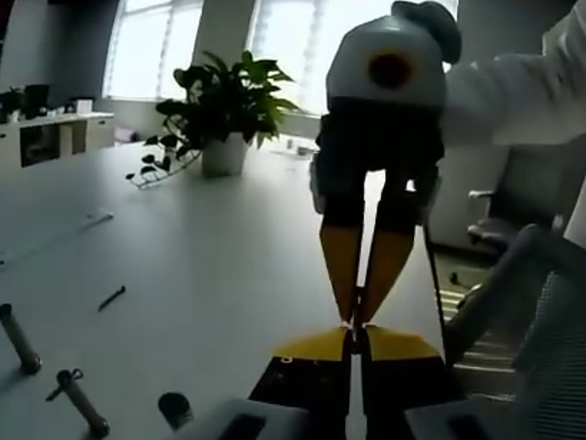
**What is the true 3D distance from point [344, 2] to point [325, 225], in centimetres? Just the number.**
263.9

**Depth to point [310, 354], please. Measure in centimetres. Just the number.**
9.2

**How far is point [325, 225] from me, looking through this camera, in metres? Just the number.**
0.160

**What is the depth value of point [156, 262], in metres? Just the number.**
0.395

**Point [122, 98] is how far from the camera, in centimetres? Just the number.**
327.4

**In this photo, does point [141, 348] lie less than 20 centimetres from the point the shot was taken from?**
No.

